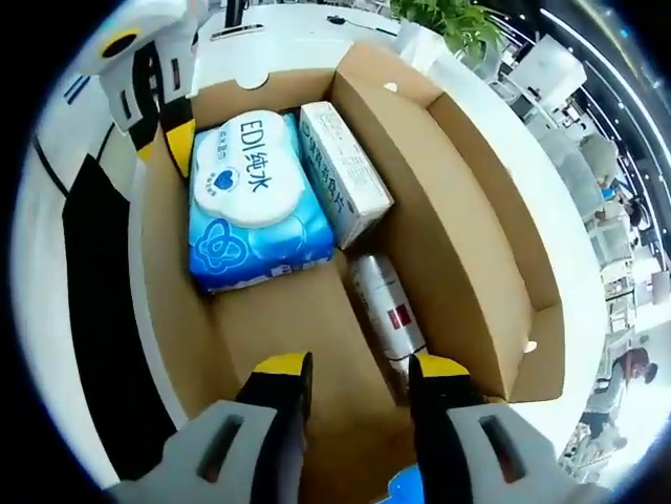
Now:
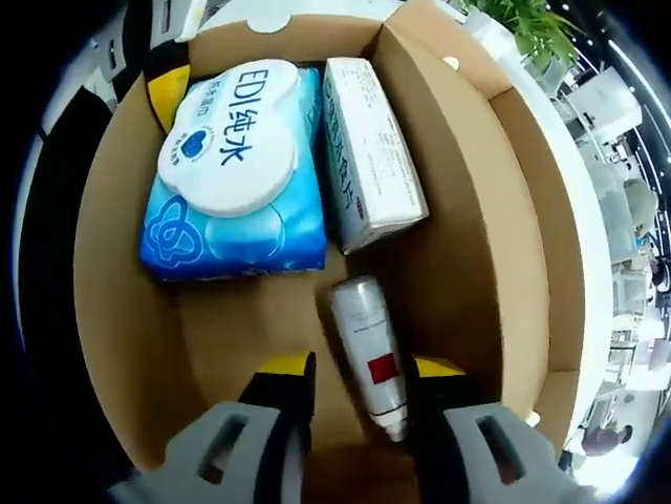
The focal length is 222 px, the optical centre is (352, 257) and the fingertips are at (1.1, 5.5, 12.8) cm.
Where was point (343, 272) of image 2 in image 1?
[344, 260]
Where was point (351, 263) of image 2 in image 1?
[348, 255]
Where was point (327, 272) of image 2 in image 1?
[333, 262]
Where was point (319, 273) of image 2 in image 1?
[326, 264]
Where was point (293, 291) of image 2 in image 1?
[309, 282]
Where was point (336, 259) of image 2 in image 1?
[337, 251]
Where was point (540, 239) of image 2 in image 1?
[491, 209]
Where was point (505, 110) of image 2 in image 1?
[441, 112]
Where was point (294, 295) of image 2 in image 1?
[311, 284]
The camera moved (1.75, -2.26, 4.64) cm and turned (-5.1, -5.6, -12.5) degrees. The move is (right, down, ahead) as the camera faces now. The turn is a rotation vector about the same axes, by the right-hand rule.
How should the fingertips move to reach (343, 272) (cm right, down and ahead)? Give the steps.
Match in image 1: (344, 260)
Lens distortion: small
Without the rotation = (344, 260) rotated by (5.1, 5.6, 12.5) degrees = (367, 241)
Parallax in y = 241 - 272 = -31 px
Pixels from centre = 241 - 257 = -16 px
Depth = (focal length * move down - pixels from centre * move ahead) / parallax = (222 * (-2.26) - (-16) * 4.64) / (-31) = (-501.72 - (-74.24)) / (-31) = -427.48 / (-31) = 13.8 cm
Right of the camera = (x - centre x) * depth / focal length = (343 - 352) * 13.8 / 222 = -0.6 cm
Down from the camera = (y - centre y) * depth / focal length = (272 - 257) * 13.8 / 222 = 0.9 cm
From the fingertips = (right, down, depth) - fingertips = (-0.6, 0.9, 13.8) - (1.1, 5.5, 12.8) = (-1.7, -4.6, 1.0) cm
Between the fingers? no
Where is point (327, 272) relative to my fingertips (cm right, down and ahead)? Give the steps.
Match in image 1: (333, 262)
Lens distortion: small
Without the rotation = (333, 262) rotated by (5.1, 5.6, 12.5) degrees = (356, 241)
Parallax in y = 241 - 272 = -31 px
Pixels from centre = 241 - 257 = -16 px
Depth = (focal length * move down - pixels from centre * move ahead) / parallax = (222 * (-2.26) - (-16) * 4.64) / (-31) = (-501.72 - (-74.24)) / (-31) = -427.48 / (-31) = 13.8 cm
Right of the camera = (x - centre x) * depth / focal length = (327 - 352) * 13.8 / 222 = -1.6 cm
Down from the camera = (y - centre y) * depth / focal length = (272 - 257) * 13.8 / 222 = 0.9 cm
From the fingertips = (right, down, depth) - fingertips = (-1.6, 0.9, 13.8) - (1.1, 5.5, 12.8) = (-2.7, -4.6, 1.0) cm
Between the fingers? no
